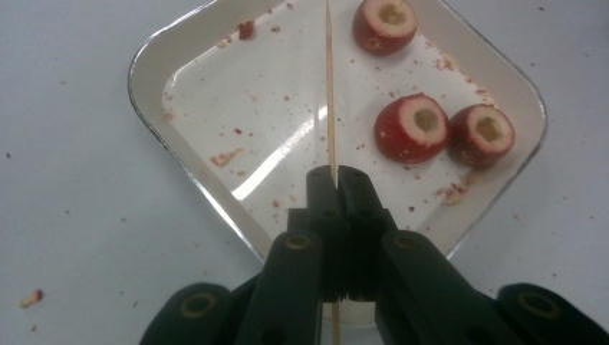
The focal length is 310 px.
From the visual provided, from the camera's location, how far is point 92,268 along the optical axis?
0.122 m

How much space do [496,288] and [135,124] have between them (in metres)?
0.179

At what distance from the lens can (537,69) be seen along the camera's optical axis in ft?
0.586

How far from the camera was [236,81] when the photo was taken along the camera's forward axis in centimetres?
14.9

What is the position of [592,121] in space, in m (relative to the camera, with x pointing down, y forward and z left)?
(-0.029, 0.173, -0.160)

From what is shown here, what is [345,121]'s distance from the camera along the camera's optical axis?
0.491 feet

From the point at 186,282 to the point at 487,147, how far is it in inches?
5.49

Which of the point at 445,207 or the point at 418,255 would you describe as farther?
the point at 445,207

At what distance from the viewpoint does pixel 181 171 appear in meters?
0.137

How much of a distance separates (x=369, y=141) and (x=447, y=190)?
0.141 feet

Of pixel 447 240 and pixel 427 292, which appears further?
pixel 447 240

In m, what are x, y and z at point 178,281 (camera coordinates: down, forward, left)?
(0.043, 0.124, 0.050)

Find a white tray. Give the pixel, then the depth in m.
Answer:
(154, 65), 0.136 m

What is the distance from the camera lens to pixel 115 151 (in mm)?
136

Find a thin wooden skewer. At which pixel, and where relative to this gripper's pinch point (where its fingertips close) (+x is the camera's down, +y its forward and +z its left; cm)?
[329,86], offset (-4.9, 3.8, -0.3)

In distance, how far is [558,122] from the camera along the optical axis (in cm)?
17.0

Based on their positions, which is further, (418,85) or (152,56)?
(418,85)

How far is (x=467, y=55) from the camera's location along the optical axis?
0.532 feet

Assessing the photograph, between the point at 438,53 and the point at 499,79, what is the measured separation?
0.109 ft
